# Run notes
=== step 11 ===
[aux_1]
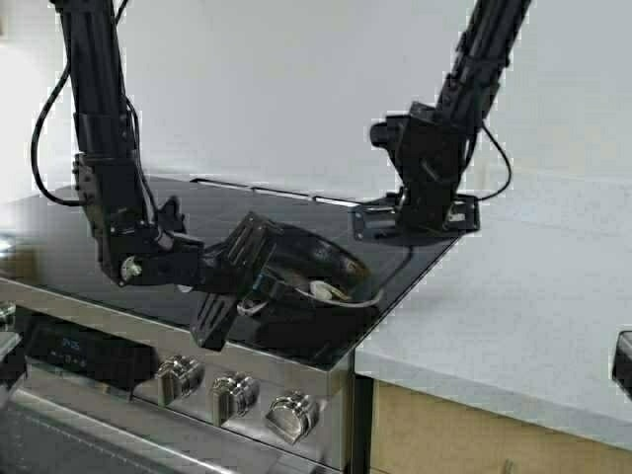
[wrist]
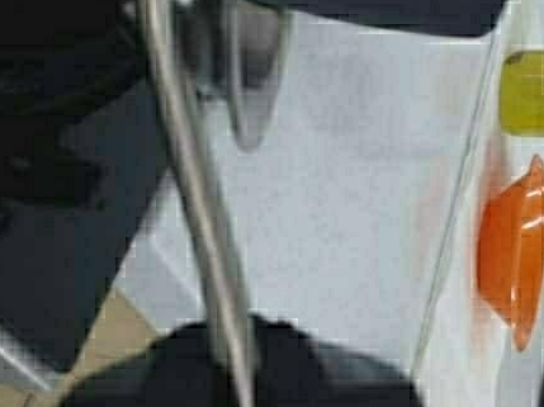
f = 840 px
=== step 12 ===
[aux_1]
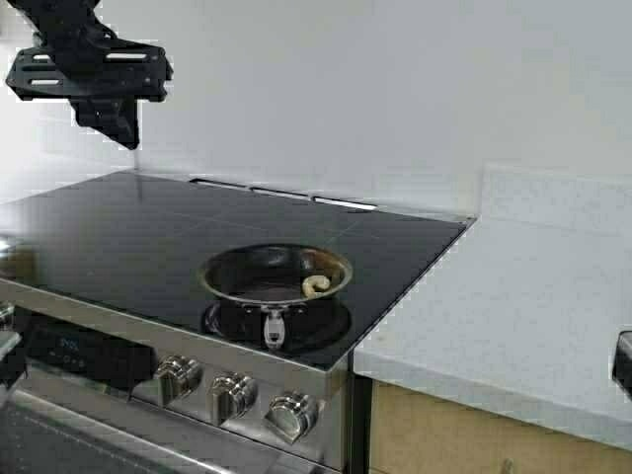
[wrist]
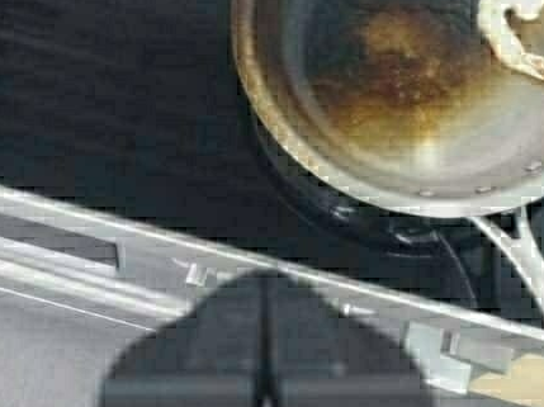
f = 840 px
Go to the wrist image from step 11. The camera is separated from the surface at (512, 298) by 30 inches.
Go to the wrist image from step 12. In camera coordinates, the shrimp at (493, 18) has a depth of 18 inches.
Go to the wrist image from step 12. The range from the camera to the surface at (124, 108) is 18 inches.
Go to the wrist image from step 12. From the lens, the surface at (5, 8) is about 19 inches away.
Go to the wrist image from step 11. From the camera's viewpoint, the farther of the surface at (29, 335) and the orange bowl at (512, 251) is the orange bowl at (512, 251).
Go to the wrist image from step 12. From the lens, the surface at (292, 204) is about 17 inches away.
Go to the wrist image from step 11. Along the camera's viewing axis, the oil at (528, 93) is 33 inches out.
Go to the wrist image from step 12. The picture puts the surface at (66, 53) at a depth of 18 inches.
